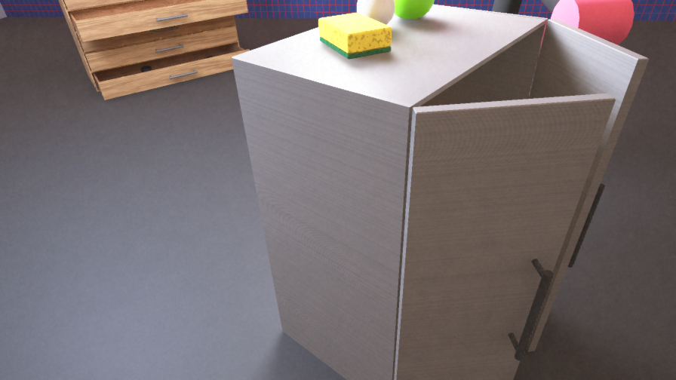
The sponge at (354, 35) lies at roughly 507 millimeters from the camera.
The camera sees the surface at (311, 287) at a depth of 700 millimeters.
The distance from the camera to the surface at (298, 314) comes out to 783 millimeters.
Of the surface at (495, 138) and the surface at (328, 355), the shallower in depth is the surface at (495, 138).
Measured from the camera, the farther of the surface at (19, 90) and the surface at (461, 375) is the surface at (19, 90).
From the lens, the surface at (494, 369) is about 656 millimeters away.
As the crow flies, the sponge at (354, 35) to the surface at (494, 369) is 541 millimeters.
